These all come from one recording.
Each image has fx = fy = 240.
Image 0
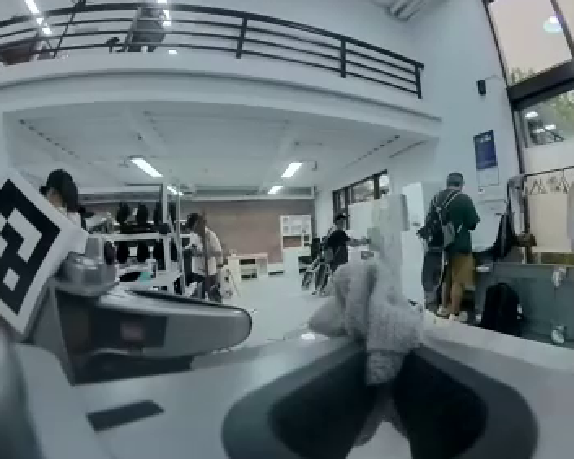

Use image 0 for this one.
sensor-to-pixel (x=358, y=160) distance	4.98 meters
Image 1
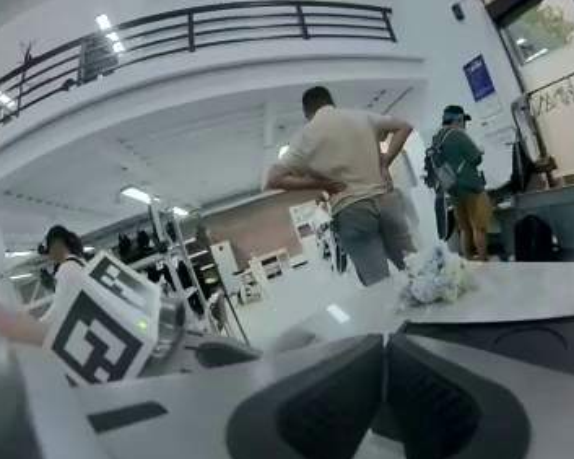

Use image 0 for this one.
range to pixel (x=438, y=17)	2.53 meters
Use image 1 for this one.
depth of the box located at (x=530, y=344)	0.16 meters
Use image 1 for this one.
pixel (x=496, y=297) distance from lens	0.36 meters
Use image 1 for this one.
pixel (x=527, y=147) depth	1.46 meters
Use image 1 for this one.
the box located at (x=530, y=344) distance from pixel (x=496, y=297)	0.25 meters
